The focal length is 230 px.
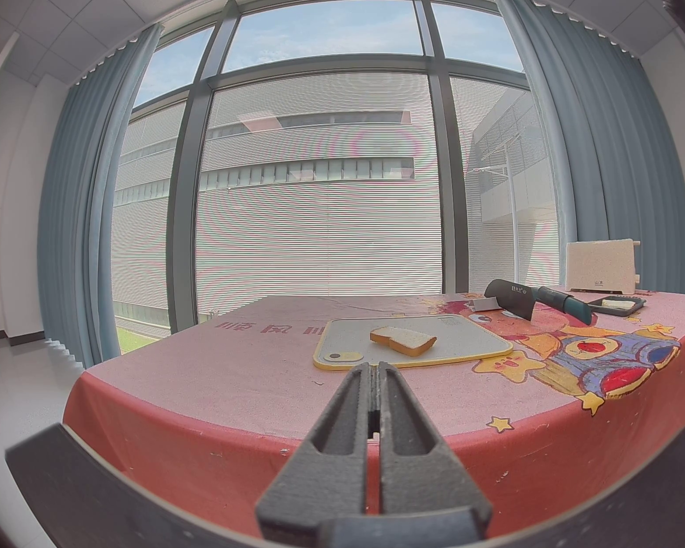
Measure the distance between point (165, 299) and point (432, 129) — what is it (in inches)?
72.15

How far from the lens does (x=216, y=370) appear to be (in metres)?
0.25

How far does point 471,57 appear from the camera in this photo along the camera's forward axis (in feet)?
2.97

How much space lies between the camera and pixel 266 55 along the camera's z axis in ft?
3.60

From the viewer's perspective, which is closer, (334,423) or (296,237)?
(334,423)

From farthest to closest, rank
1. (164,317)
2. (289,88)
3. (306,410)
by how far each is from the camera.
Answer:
(164,317) → (289,88) → (306,410)

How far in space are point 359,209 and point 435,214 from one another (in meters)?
0.37

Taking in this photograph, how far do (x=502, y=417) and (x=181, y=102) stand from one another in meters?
2.04

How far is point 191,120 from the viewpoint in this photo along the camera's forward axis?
106.0 centimetres

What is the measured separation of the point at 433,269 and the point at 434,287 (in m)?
0.09

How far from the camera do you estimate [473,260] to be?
1.01 m

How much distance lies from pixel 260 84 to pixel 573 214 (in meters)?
1.89

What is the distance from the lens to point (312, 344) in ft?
1.10

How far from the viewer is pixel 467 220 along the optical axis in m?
0.94

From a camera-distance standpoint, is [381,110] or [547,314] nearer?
[547,314]

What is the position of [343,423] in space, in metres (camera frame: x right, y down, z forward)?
(-0.001, 0.047, 0.067)

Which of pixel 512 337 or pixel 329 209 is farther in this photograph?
pixel 329 209

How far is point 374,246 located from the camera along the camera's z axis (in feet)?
3.58

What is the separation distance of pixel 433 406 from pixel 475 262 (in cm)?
102.3

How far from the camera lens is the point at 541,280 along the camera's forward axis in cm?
96.5

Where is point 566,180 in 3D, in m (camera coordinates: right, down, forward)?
(1.082, -0.431, 0.746)

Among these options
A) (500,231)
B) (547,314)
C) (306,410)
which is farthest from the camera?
(500,231)

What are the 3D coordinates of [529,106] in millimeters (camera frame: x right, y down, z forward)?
(1097, -980, 875)
